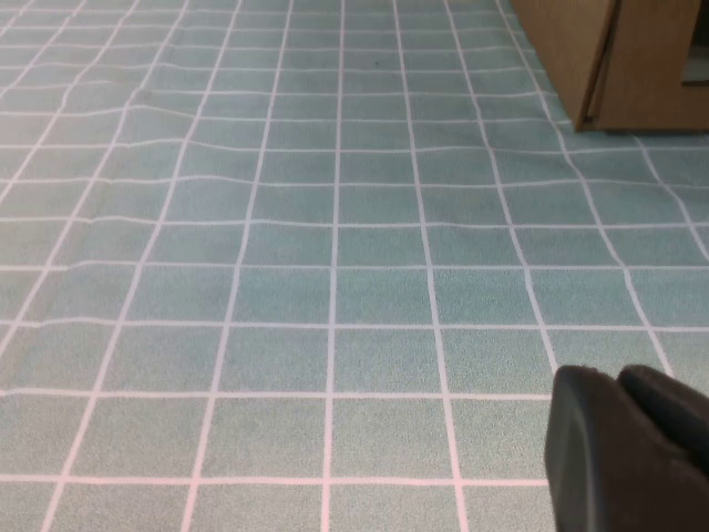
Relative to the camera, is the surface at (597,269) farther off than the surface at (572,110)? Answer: No.
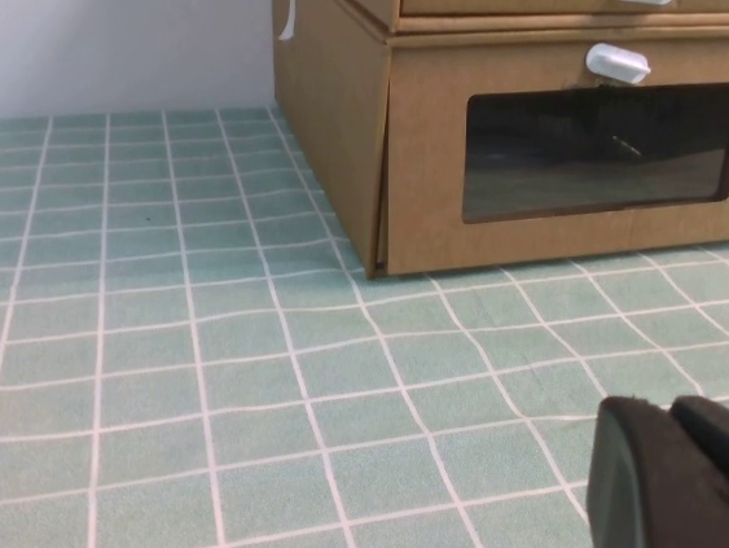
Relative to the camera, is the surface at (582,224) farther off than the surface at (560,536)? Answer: Yes.
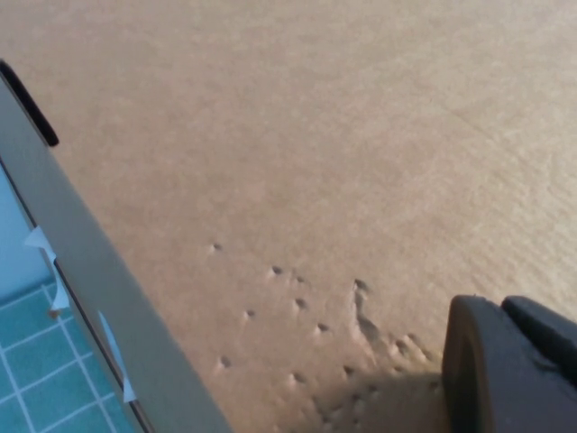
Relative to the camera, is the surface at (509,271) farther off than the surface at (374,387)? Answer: Yes.
